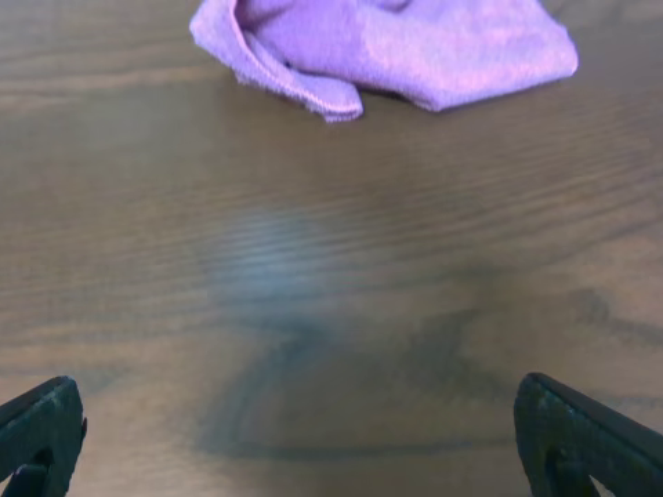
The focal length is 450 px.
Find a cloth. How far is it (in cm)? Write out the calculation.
Pixel: (450, 53)
Edges: (221, 60), (576, 60)
Size in the image = 576 − 221 = 355 px
True size ≈ 20.8 cm
Depth = focal length × true size ÷ size in the image = 450 × 20.8 ÷ 355 = 26.4 cm
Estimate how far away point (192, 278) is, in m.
0.217
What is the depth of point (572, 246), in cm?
21.7
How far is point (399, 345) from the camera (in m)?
0.196
